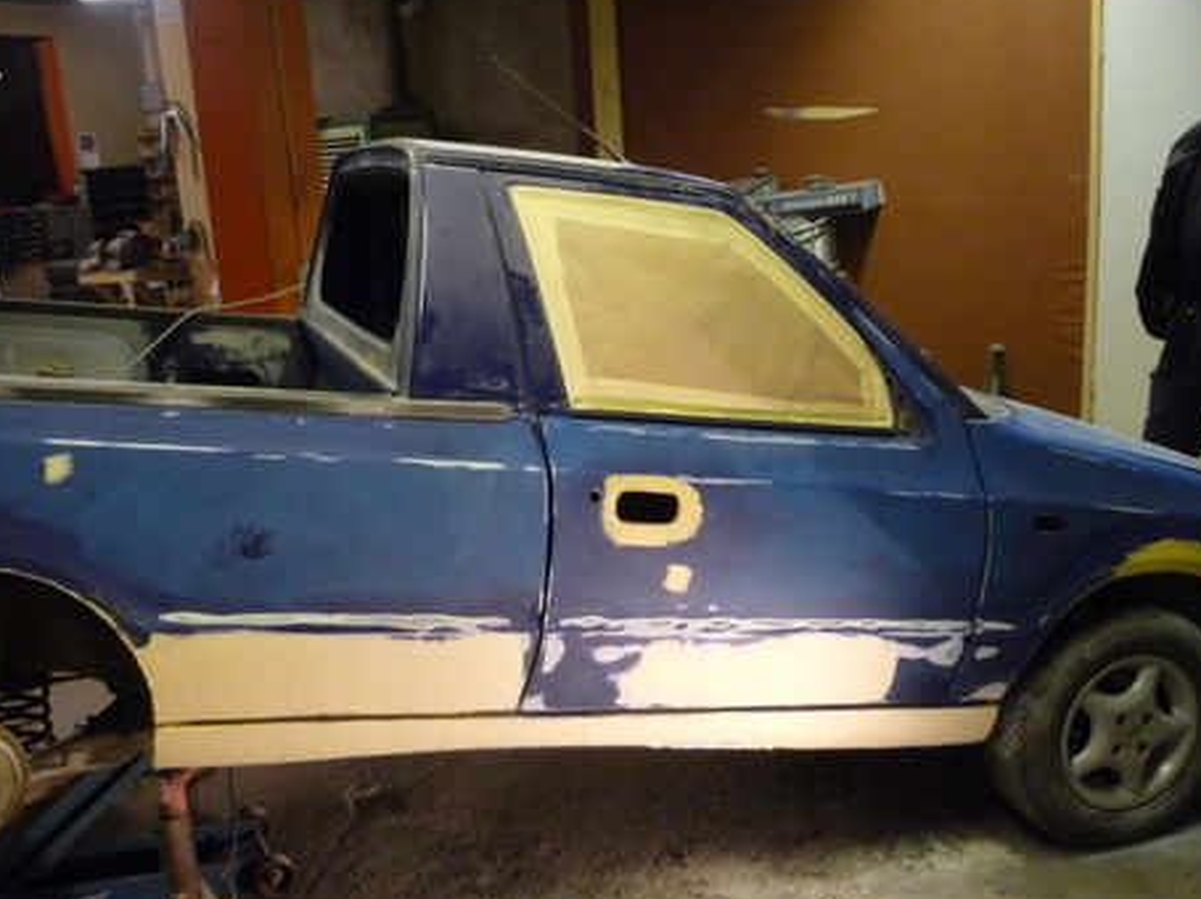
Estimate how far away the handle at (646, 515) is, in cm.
233.7
